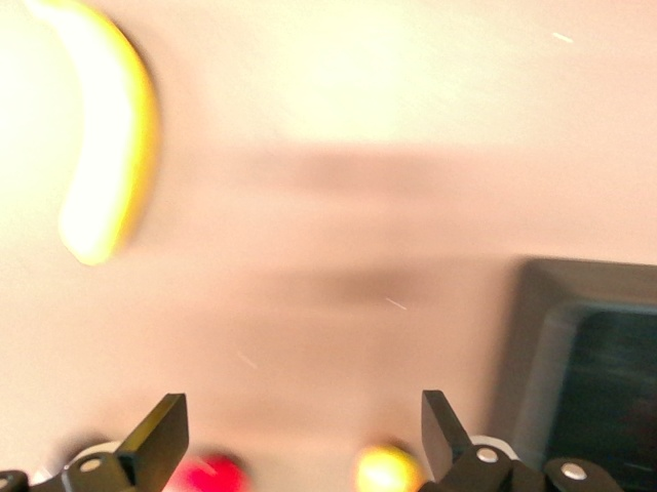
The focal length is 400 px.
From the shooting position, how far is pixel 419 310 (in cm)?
34.0

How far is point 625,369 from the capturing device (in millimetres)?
337

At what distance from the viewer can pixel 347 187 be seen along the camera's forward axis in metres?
0.31

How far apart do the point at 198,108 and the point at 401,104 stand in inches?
5.95

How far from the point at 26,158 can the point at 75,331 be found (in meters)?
0.17

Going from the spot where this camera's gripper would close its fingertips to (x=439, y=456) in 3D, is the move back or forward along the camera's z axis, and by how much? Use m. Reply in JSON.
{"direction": "back", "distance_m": 0.040}

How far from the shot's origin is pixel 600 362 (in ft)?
1.11

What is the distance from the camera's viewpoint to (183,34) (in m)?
0.28

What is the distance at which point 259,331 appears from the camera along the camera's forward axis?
14.26 inches

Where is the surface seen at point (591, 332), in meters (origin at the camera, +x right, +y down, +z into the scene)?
(0.216, 0.069, 0.328)

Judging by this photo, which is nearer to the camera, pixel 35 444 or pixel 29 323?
pixel 29 323

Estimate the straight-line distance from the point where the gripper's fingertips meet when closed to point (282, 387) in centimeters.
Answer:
23.1

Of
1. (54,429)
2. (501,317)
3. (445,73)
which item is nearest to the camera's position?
(445,73)

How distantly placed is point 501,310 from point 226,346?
0.25 meters

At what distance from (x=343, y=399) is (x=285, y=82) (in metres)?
0.28

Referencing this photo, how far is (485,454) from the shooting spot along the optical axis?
0.10m

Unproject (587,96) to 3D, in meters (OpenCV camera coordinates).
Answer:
(0.176, -0.106, 0.271)

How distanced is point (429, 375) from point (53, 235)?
0.36 m

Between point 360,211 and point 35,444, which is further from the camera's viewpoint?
point 35,444

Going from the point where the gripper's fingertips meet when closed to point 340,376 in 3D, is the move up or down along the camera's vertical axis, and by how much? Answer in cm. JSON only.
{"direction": "down", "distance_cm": 5.6}

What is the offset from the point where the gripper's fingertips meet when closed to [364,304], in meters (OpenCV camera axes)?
(0.039, -0.015, 0.179)

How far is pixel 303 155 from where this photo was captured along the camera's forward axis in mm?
303

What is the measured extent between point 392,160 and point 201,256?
0.587ft

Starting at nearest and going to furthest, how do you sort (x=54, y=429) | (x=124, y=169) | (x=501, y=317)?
1. (x=124, y=169)
2. (x=501, y=317)
3. (x=54, y=429)

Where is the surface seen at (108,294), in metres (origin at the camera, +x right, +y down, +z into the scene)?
(-0.206, 0.041, 0.365)

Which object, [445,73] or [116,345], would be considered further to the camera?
[116,345]

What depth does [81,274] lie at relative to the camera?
0.36 meters
